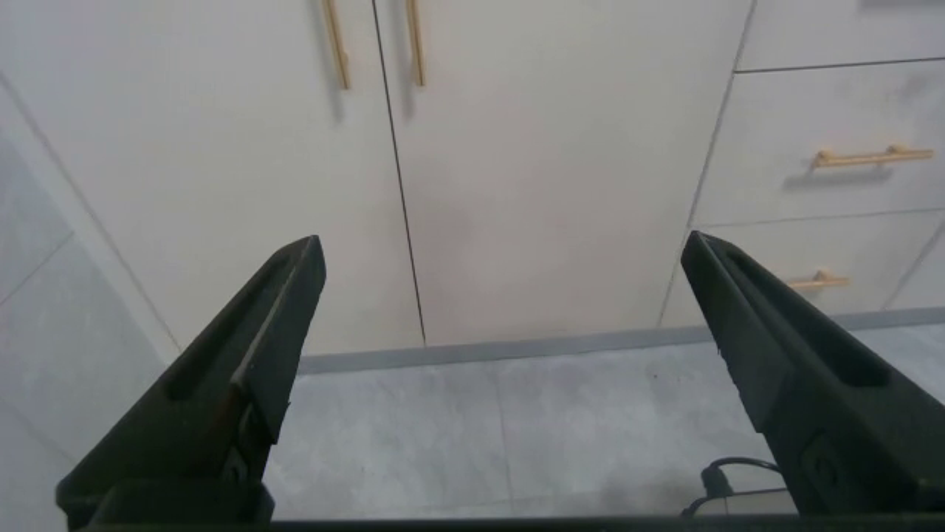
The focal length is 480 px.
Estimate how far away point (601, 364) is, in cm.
93.0
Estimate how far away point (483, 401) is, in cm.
89.5
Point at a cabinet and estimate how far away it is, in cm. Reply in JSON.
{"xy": [561, 148], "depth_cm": 61.2}
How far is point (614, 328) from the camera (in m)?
0.860
